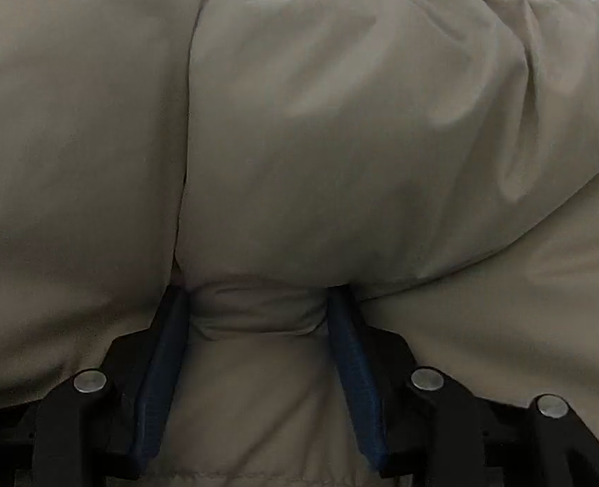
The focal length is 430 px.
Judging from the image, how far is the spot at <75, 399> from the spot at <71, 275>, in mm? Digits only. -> 30
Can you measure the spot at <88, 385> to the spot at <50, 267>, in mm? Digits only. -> 29
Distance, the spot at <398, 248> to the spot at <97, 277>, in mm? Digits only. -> 69
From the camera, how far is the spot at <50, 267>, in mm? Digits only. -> 82
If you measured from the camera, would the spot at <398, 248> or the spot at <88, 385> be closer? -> spot at <88, 385>
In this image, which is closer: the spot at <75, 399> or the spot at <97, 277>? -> spot at <75, 399>
